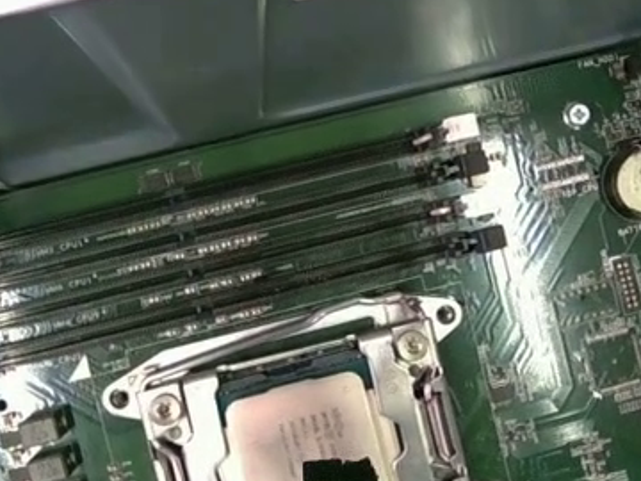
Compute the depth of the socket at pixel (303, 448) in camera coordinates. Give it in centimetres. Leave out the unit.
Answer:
19
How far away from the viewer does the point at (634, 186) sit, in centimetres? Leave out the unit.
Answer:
20
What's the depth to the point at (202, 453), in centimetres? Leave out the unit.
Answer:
19
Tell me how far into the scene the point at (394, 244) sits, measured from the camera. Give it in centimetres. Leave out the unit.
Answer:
20
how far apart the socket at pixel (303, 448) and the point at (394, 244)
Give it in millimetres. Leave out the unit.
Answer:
61
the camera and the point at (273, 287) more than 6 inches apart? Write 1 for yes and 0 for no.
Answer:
1
